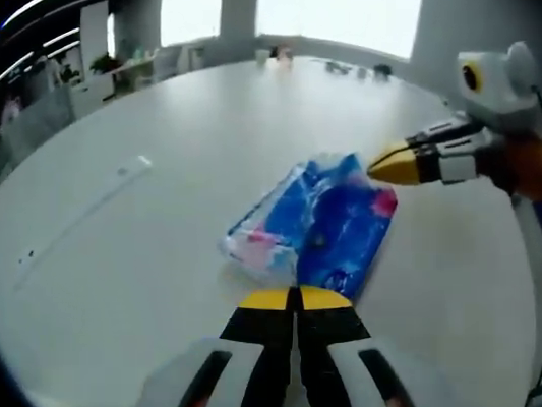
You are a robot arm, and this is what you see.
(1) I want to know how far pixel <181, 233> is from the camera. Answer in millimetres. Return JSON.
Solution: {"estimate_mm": 196}
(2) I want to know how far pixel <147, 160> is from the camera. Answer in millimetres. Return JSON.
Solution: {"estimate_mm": 287}
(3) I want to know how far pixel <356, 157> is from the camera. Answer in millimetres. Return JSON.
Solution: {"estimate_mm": 179}
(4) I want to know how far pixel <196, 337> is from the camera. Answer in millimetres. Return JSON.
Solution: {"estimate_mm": 129}
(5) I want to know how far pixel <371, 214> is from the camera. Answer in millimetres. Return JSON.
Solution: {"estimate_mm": 162}
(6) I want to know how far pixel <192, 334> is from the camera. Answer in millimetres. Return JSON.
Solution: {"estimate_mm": 130}
